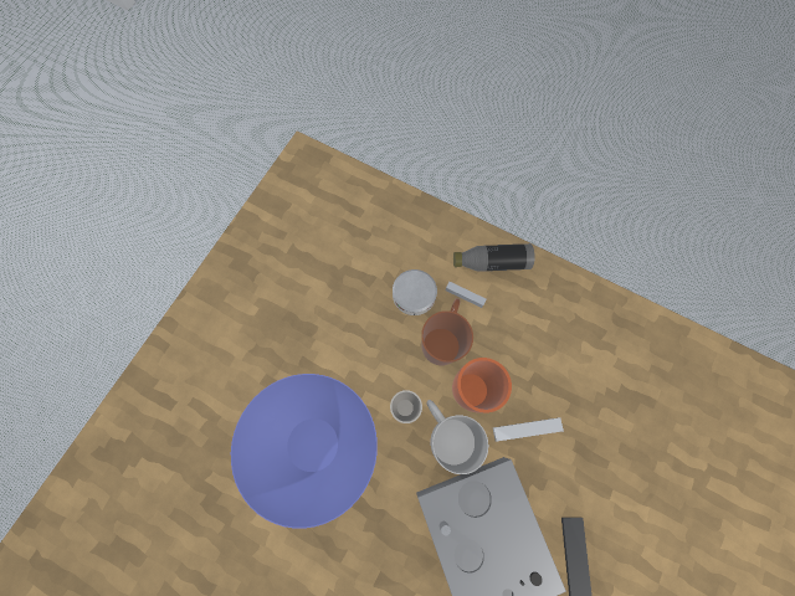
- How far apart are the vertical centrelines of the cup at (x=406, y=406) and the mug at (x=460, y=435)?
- about 10cm
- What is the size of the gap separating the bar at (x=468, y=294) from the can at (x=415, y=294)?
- about 2cm
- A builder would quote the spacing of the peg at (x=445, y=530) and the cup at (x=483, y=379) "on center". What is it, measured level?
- about 22cm
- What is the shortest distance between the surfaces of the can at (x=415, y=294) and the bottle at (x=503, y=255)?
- about 5cm
